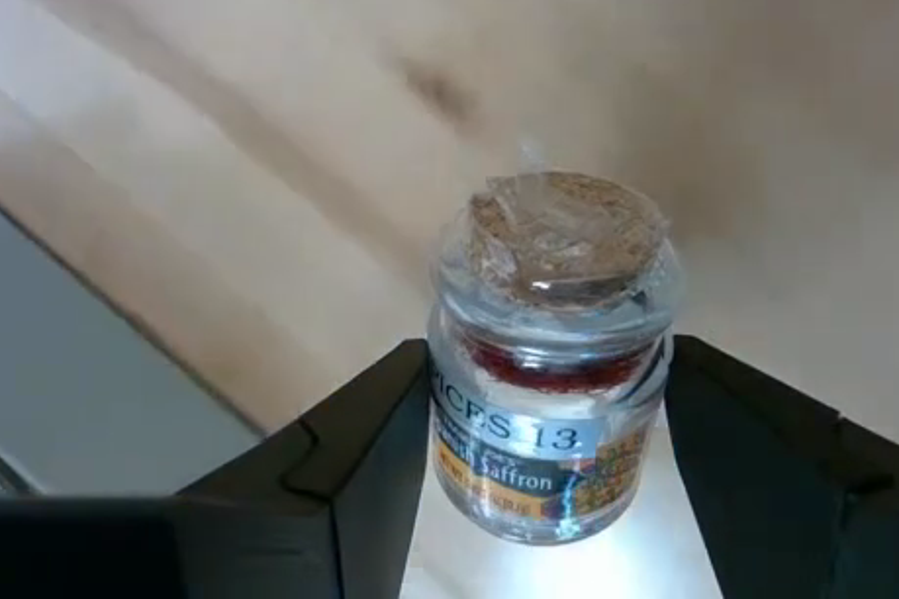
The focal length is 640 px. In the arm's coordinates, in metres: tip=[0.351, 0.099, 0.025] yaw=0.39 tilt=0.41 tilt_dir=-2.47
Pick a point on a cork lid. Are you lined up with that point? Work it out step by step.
Cork lid: at (567, 233)
Going straight down, the gripper lands at: (550, 362)
Error right in the image ≈ 0.003 m
Error up in the image ≈ 0.026 m
Image right, in the arm's axes = (cos(yaw), sin(yaw)) = (cos(0.39), sin(0.39)) = (0.925, 0.380)
Image up, in the arm's axes = (-sin(yaw), cos(yaw)) = (-0.380, 0.925)
Move = error right * image right + error up * image up = 0.003 * (0.925, 0.380) + 0.026 * (-0.380, 0.925) = (-0.007, 0.025) m
Goal = tip + move = (0.351, 0.099) + (-0.007, 0.025) = (0.344, 0.124) m
Distance to move = sqrt((-0.007)^2 + 0.025^2) = 0.026 m
Lined up (within 0.02 m)? 0.026 >= 0.02, so no
